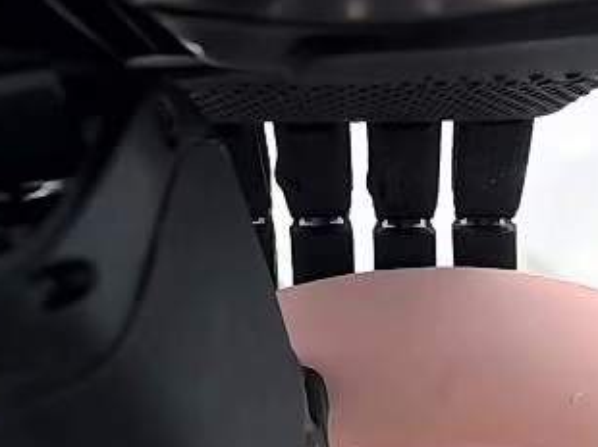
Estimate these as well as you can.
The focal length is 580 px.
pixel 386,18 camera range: 6 centimetres
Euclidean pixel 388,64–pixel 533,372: 7 centimetres
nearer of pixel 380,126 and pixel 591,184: pixel 380,126
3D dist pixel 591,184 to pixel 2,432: 42 centimetres
